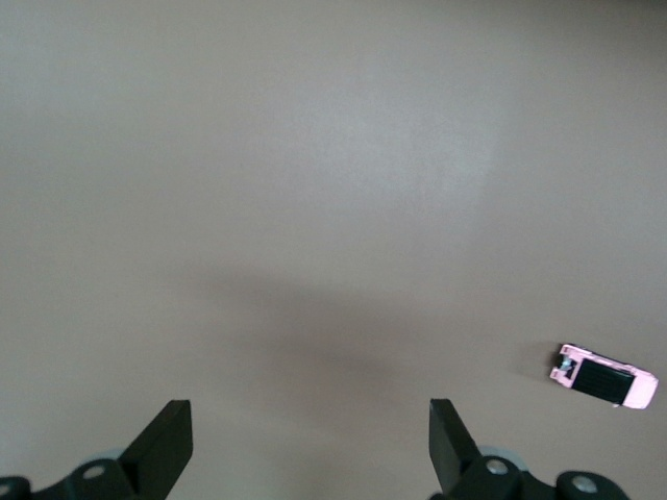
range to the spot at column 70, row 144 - 54.7 centimetres
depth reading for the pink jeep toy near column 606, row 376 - 50.7 centimetres
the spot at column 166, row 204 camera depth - 54.8 centimetres
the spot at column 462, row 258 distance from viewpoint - 53.0 centimetres
